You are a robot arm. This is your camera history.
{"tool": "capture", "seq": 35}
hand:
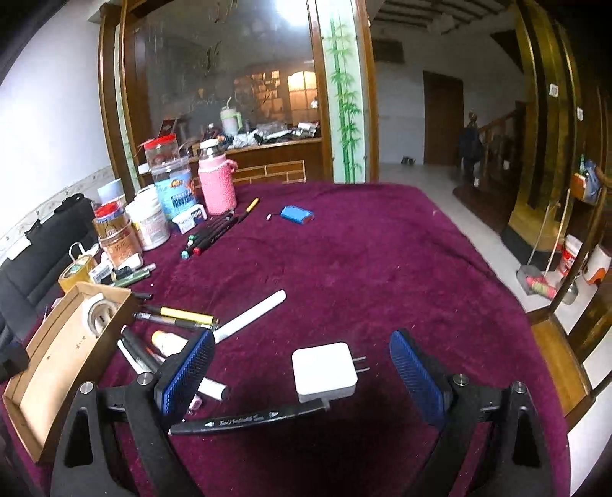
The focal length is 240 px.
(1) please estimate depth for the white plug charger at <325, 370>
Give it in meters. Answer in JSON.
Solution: {"answer_m": 0.181}
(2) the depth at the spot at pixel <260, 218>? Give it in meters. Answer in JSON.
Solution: {"answer_m": 0.508}
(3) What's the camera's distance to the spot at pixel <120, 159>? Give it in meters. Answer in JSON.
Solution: {"answer_m": 1.217}
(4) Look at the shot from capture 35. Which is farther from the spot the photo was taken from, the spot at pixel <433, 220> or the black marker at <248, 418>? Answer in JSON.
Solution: {"answer": "spot at pixel <433, 220>"}
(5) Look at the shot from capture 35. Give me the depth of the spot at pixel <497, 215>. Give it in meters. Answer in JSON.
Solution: {"answer_m": 1.859}
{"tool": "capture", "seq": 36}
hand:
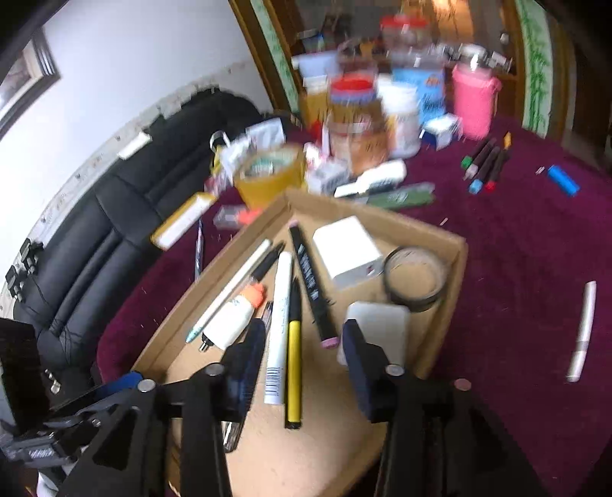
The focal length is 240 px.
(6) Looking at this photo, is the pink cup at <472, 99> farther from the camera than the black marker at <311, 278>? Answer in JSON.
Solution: {"answer": true}
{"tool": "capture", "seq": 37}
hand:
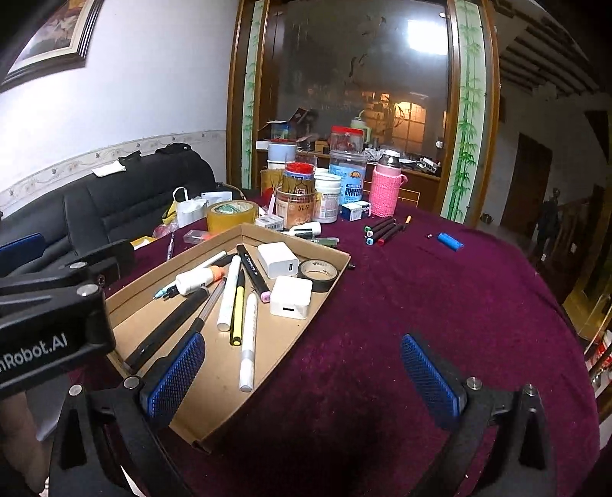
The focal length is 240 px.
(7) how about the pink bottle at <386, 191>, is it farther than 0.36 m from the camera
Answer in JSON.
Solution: {"answer": true}
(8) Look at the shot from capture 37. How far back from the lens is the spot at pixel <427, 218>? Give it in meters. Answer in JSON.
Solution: {"answer_m": 0.657}
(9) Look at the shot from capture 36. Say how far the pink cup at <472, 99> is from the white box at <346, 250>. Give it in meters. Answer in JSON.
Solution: {"answer_m": 0.382}
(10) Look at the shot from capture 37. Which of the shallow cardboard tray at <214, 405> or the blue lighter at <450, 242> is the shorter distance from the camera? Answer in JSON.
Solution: {"answer": "shallow cardboard tray"}
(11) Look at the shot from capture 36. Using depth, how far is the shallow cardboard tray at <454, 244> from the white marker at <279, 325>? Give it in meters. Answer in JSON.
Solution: {"answer_m": 0.163}
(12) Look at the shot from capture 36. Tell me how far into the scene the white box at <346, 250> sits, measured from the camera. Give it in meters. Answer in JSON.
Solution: {"answer_m": 0.200}
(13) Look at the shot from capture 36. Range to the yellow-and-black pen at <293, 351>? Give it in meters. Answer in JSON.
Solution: {"answer_m": 0.176}
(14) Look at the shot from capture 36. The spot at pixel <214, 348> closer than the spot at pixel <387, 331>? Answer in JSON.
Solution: {"answer": false}
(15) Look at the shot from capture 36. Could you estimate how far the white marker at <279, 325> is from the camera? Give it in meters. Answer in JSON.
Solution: {"answer_m": 0.189}
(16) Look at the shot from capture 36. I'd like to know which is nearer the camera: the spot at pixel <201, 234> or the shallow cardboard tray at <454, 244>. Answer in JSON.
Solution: {"answer": "shallow cardboard tray at <454, 244>"}
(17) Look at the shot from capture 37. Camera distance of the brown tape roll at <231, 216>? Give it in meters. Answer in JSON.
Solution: {"answer_m": 0.415}
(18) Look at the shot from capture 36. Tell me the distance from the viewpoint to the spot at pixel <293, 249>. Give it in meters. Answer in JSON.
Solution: {"answer_m": 0.251}
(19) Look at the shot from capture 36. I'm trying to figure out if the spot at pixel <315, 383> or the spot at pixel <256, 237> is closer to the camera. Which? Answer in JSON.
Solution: {"answer": "spot at pixel <315, 383>"}
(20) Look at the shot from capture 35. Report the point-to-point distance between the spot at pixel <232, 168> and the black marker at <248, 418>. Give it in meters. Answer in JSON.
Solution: {"answer_m": 0.532}
